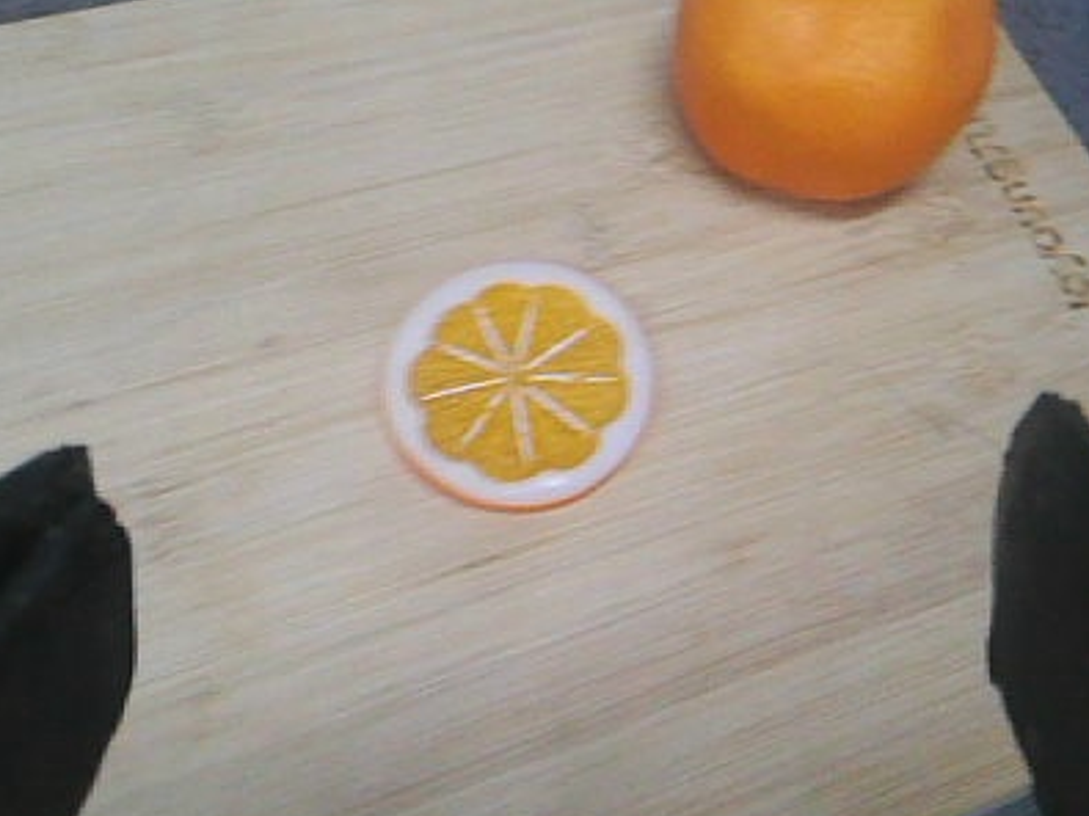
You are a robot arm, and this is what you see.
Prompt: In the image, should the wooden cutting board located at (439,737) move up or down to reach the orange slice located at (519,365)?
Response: Up.

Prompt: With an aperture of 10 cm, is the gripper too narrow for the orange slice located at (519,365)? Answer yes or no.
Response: No.

